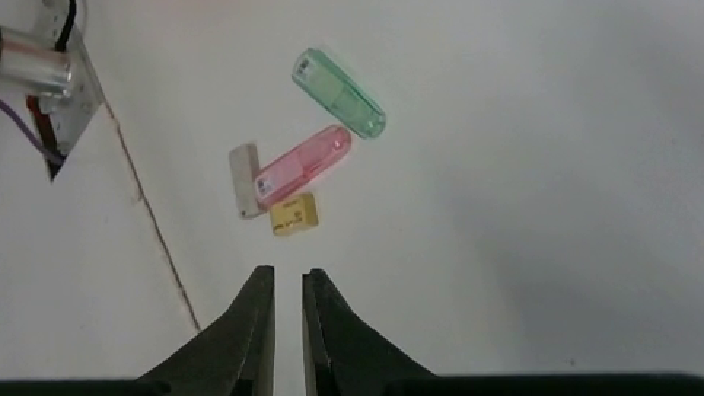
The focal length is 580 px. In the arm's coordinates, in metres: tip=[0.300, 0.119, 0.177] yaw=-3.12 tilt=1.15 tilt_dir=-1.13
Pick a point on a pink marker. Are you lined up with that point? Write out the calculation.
Pink marker: pixel (324, 149)
Spot straight below the gripper: (541, 276)
Offset right in the picture ≈ -0.133 m
Offset up in the picture ≈ 0.085 m
Picture right, in the arm's axes = (cos(yaw), sin(yaw)) = (cos(-3.12), sin(-3.12)) = (-1.000, -0.022)
Picture up, in the arm's axes = (-sin(yaw), cos(yaw)) = (0.022, -1.000)
Move = offset right × picture right + offset up × picture up = -0.133 × (-1.000, -0.022) + 0.085 × (0.022, -1.000) = (0.135, -0.082) m
Target = tip + move = (0.300, 0.119) + (0.135, -0.082) = (0.435, 0.037) m
Length of the move = √(0.135² + (-0.082)²) = 0.158 m
Lined up (within 0.02 m)? 0.158 ≥ 0.02, so no
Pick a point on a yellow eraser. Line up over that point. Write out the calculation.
Yellow eraser: pixel (295, 214)
Spot straight below the gripper: (541, 276)
Offset right in the picture ≈ -0.158 m
Offset up in the picture ≈ 0.042 m
Picture right, in the arm's axes = (cos(yaw), sin(yaw)) = (cos(-3.12), sin(-3.12)) = (-1.000, -0.022)
Picture up, in the arm's axes = (-sin(yaw), cos(yaw)) = (0.022, -1.000)
Move = offset right × picture right + offset up × picture up = -0.158 × (-1.000, -0.022) + 0.042 × (0.022, -1.000) = (0.159, -0.039) m
Target = tip + move = (0.300, 0.119) + (0.159, -0.039) = (0.459, 0.080) m
Length of the move = √(0.159² + (-0.039)²) = 0.164 m
Already lined up (within 0.02 m)? 0.164 ≥ 0.02, so no
